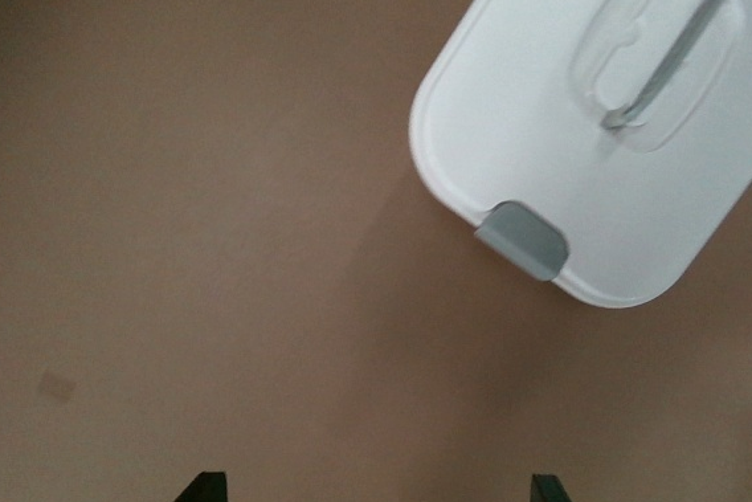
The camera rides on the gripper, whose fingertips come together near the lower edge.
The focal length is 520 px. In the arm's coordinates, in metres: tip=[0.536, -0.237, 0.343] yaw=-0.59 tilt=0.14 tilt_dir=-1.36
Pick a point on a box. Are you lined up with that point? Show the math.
Box: at (621, 127)
Spot straight below the gripper: (366, 291)
Offset right in the picture ≈ 0.181 m
Offset up in the picture ≈ 0.136 m
Picture right, in the arm's axes = (cos(yaw), sin(yaw)) = (cos(-0.59), sin(-0.59)) = (0.831, -0.556)
Picture up, in the arm's axes = (-sin(yaw), cos(yaw)) = (0.556, 0.831)
Move = offset right × picture right + offset up × picture up = 0.181 × (0.831, -0.556) + 0.136 × (0.556, 0.831) = (0.226, 0.012) m
Goal = tip + move = (0.536, -0.237) + (0.226, 0.012) = (0.762, -0.225) m
Length of the move = √(0.226² + 0.012²) = 0.226 m
Lined up (within 0.02 m)? 0.226 ≥ 0.02, so no
